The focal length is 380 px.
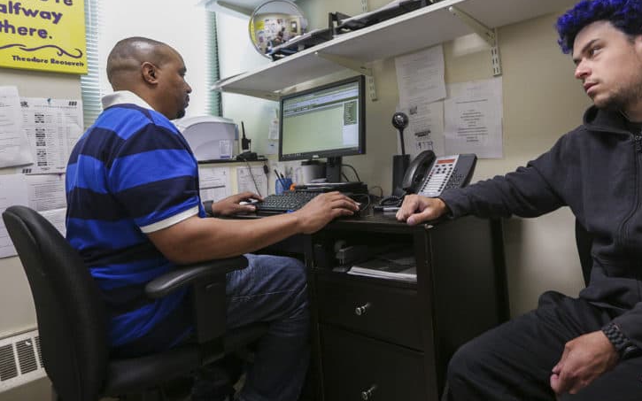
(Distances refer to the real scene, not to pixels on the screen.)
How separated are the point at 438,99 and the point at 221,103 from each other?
165 cm

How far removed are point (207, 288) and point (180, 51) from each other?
1.95 m

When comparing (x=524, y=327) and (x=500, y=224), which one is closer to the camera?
(x=524, y=327)

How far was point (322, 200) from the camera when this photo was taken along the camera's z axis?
121 centimetres

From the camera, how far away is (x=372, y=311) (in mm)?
1148

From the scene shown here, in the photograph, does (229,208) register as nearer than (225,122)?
Yes

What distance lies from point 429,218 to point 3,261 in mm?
1749

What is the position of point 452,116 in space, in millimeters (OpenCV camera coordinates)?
(546, -347, 1512)

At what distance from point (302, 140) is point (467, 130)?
0.74 m

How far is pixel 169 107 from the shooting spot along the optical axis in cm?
136

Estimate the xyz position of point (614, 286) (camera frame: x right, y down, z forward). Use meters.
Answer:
(0.69, 0.20, 0.86)

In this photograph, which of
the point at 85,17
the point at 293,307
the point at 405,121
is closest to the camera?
the point at 293,307

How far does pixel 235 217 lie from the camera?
157cm

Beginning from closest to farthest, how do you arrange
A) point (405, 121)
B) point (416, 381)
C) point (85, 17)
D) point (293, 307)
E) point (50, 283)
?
point (50, 283), point (416, 381), point (293, 307), point (405, 121), point (85, 17)

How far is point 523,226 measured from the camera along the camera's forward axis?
138cm

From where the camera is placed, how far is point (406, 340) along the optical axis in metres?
1.08

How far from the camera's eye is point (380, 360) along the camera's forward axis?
3.79 feet

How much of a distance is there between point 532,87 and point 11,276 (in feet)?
7.25

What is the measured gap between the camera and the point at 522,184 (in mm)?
1090

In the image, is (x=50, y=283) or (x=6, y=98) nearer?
(x=50, y=283)

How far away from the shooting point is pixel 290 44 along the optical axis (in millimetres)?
1658

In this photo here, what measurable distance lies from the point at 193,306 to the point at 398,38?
1182 millimetres

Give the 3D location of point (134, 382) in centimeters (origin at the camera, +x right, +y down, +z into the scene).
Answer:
(-42, 41, 96)
